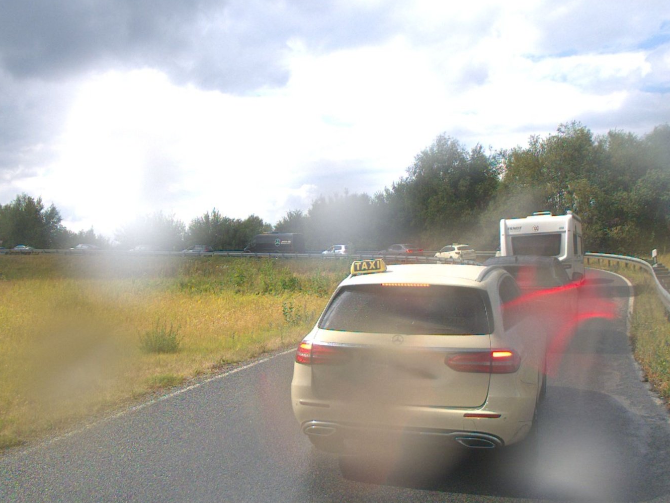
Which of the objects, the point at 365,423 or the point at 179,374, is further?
the point at 179,374

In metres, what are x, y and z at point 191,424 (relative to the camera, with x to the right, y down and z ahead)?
(-1.36, 1.56, 7.62)

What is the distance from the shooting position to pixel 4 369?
1164 cm

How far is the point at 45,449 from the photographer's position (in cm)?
657

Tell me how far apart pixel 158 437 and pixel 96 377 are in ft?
14.2

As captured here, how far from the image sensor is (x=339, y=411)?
18.6 ft

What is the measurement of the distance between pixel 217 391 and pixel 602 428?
14.1 ft

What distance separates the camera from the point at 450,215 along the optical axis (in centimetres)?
7623

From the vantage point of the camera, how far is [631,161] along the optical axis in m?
71.6

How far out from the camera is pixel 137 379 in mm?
10936

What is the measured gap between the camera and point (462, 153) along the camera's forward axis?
80.0 meters

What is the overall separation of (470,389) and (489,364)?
0.20m

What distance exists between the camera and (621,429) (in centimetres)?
749

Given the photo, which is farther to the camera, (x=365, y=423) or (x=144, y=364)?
(x=144, y=364)

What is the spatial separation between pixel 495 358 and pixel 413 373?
553 mm

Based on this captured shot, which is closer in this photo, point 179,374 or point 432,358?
point 432,358

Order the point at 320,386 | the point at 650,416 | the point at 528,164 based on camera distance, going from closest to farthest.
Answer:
the point at 320,386 < the point at 650,416 < the point at 528,164

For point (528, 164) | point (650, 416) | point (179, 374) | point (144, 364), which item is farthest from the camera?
point (528, 164)

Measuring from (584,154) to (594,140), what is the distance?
26.7 ft

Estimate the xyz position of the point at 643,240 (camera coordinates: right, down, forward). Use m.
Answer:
(24.87, -0.82, 67.11)

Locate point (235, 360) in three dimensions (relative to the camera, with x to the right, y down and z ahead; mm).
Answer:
(-1496, 1568, 12169)

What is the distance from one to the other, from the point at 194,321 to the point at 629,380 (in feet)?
35.7

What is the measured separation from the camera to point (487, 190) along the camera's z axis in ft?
259
